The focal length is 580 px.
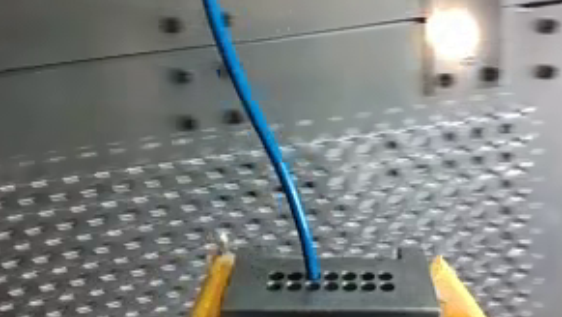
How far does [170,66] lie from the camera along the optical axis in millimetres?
378

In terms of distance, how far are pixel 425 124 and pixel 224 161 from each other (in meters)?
0.138

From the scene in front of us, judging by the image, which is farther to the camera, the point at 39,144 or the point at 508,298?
the point at 508,298

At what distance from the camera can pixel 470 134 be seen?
396 millimetres

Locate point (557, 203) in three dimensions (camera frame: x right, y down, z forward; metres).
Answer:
(0.201, 0.033, 0.410)

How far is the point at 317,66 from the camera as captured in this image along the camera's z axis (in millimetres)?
382

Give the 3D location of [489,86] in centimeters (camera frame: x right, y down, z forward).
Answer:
(14.0, -4.9, 38.5)

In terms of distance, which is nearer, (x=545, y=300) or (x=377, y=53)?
(x=377, y=53)

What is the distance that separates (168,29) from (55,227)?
5.87 inches

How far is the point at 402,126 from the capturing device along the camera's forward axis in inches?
15.46

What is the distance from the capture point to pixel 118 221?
395mm

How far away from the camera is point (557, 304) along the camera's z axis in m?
0.427

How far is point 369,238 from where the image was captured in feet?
1.339

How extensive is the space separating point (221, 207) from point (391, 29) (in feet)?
0.535

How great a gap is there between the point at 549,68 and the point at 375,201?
0.149 meters

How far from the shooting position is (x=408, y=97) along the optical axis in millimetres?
389

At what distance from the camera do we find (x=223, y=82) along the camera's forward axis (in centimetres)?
38.1

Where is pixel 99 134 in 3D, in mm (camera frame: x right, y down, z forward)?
(-115, -15, 384)

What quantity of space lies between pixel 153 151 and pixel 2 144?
9.1 cm

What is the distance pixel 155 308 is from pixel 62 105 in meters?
0.149

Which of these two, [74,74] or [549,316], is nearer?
[74,74]
